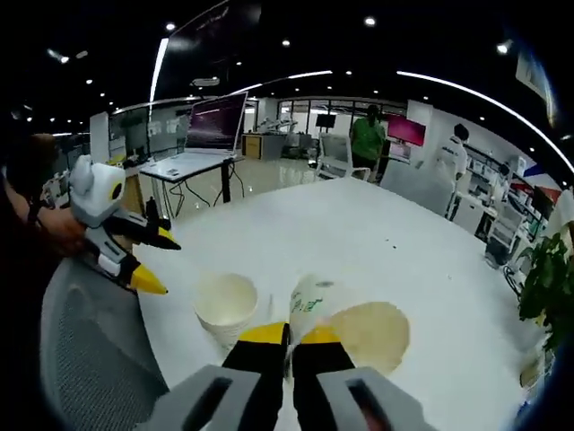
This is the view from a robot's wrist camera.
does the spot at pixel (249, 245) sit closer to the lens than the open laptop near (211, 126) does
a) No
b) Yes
b)
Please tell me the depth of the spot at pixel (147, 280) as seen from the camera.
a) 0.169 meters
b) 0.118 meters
a)
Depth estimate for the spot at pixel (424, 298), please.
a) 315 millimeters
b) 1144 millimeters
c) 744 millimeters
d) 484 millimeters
a)
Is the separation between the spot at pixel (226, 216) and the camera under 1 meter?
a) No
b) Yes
b)
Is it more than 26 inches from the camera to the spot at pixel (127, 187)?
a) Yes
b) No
a)
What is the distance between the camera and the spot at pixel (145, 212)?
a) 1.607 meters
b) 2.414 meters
a)
